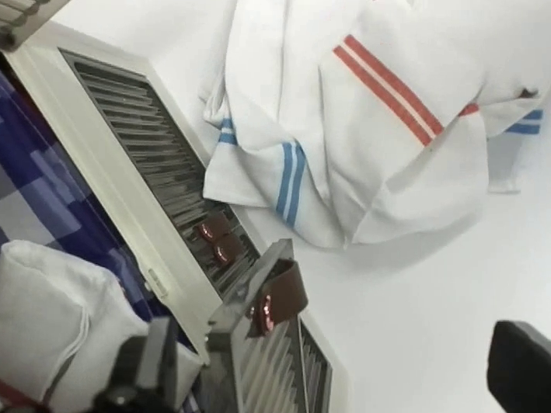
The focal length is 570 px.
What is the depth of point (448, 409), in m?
0.69
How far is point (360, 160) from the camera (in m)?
0.55
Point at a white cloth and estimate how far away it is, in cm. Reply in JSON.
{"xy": [58, 322], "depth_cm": 37.8}
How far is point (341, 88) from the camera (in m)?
0.57
